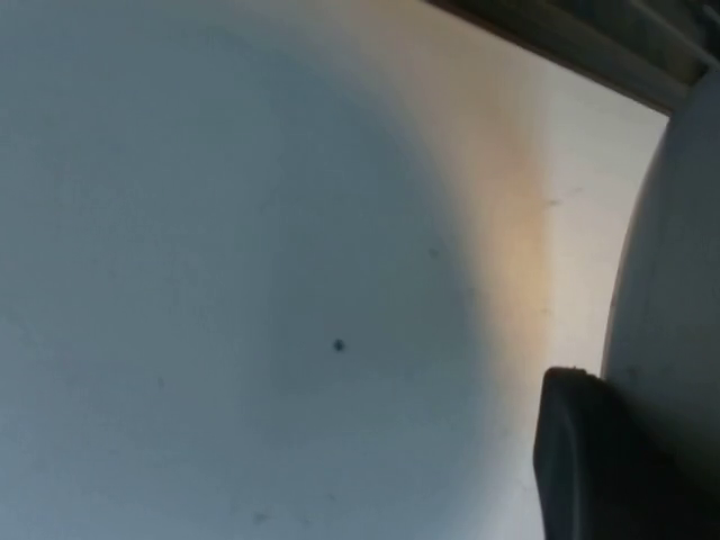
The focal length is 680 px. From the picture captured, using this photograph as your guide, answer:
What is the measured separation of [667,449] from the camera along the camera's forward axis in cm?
9.8

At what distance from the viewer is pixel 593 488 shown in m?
0.080

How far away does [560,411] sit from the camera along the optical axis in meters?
0.106

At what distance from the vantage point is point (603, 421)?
0.318 feet

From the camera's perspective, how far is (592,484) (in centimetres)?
8.1

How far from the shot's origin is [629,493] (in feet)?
0.258

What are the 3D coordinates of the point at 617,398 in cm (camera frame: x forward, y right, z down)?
(10.7, 4.1, 1.9)

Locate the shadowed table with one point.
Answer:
[226, 282]

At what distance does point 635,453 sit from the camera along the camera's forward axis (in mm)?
89

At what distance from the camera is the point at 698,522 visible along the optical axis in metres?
0.072
